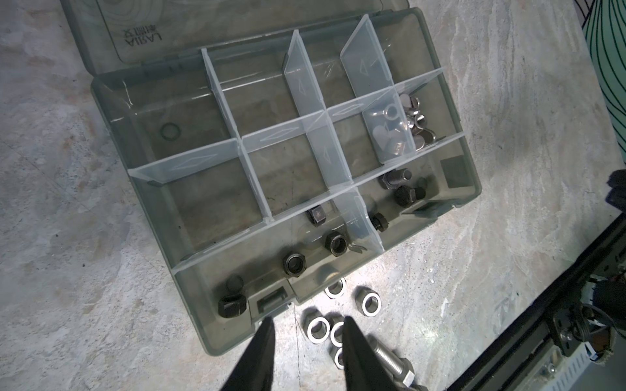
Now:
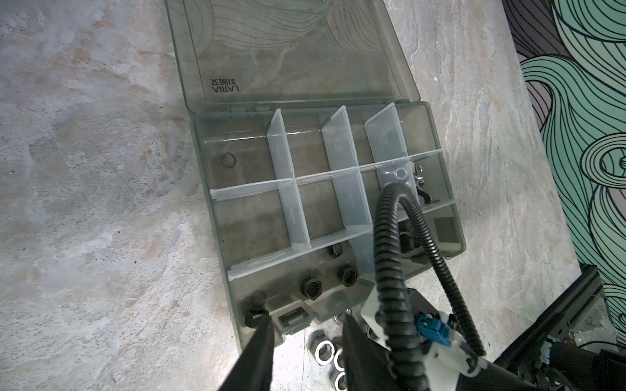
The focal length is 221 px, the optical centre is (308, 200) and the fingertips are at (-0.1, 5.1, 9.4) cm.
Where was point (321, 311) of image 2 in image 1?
[309, 286]
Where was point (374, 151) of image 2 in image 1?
[355, 90]
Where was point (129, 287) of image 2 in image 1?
[82, 293]
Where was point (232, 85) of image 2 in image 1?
[151, 33]
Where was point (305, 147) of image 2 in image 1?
[267, 100]
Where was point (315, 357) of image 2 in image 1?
[307, 336]
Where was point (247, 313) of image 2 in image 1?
[219, 302]
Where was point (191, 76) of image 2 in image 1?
[94, 30]
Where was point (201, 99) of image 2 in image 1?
[113, 58]
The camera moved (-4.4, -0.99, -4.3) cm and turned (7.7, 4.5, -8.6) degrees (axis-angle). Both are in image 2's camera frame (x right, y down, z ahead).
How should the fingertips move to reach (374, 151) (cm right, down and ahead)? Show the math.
Match in image 1: (355, 90)
Lens distortion: small
With the camera's turn undone = (355, 90) rotated by (-7.7, -4.5, 8.6) degrees = (348, 132)
Disparity in x = 348 - 374 = -26 px
Pixels from centre = 348 - 308 = 40 px
Depth = (focal length · move right - pixels from centre · move ahead) / disparity = (221 · (-4.4) - 40 · (-4.3)) / (-26) = (-972.4 - (-172)) / (-26) = -800.4 / (-26) = 30.8 cm
Right of the camera ≈ 9.2 cm
Down from the camera ≈ -6.4 cm
From the fingertips = (right, down, depth) - fingertips = (9.2, -6.4, 30.8) - (-0.1, 5.1, 9.4) = (9.3, -11.5, 21.4) cm
Between the fingers? no
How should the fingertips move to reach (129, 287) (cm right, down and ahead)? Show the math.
Match in image 1: (82, 293)
Lens distortion: small
With the camera's turn undone = (82, 293) rotated by (-7.7, -4.5, 8.6) degrees = (11, 298)
Disparity in x = 11 - 129 = -118 px
Pixels from centre = 11 - 308 = -297 px
Depth = (focal length · move right - pixels from centre · move ahead) / disparity = (221 · (-4.4) - (-297) · (-4.3)) / (-118) = (-972.4 - 1277.1) / (-118) = -2249.5 / (-118) = 19.1 cm
Right of the camera ≈ -15.6 cm
Down from the camera ≈ 7.0 cm
From the fingertips = (right, down, depth) - fingertips = (-15.6, 7.0, 19.1) - (-0.1, 5.1, 9.4) = (-15.5, 1.9, 9.7) cm
Between the fingers? no
